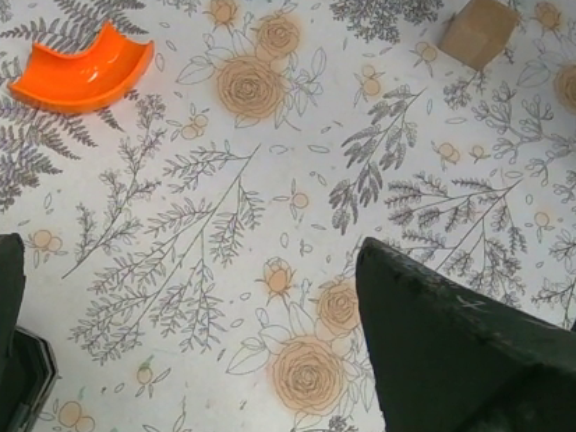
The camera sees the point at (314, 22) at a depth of 388 mm.
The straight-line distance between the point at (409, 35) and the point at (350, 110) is 69 mm.
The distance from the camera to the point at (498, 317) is 101 mm.
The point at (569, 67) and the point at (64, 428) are 383 mm apart.
